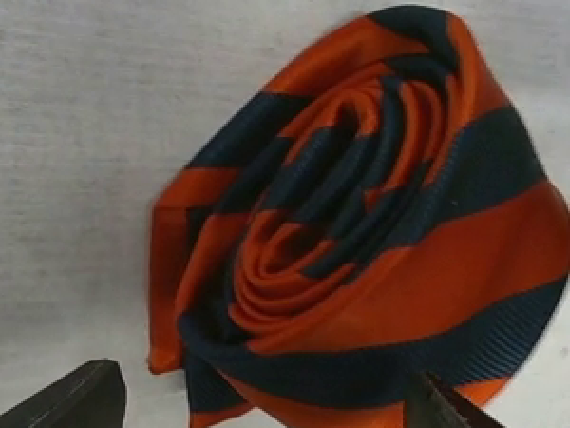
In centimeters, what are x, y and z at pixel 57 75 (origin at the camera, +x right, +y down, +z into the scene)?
(-4.9, -3.0, 16.6)

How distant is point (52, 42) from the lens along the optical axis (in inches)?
6.43

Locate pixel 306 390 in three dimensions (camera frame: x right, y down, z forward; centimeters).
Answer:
(0.4, 3.6, 15.1)

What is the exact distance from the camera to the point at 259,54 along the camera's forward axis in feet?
0.616

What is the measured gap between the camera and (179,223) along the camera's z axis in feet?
0.610

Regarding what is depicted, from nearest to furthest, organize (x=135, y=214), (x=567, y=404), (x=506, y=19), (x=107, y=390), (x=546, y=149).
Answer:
(x=107, y=390), (x=135, y=214), (x=506, y=19), (x=546, y=149), (x=567, y=404)

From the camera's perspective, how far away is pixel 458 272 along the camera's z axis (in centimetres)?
15.0

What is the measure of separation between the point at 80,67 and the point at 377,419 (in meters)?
0.100

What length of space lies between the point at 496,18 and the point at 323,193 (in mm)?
94

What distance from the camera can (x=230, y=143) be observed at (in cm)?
18.7

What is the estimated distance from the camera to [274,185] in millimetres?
171

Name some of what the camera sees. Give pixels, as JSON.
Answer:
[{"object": "tie", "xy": [356, 233]}]

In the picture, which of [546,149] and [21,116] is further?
[546,149]

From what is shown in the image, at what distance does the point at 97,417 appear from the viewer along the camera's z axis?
129 millimetres

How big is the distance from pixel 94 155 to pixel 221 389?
0.064 m

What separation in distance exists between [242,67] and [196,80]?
12mm

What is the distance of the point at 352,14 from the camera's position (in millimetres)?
197

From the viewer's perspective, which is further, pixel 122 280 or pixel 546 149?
pixel 546 149
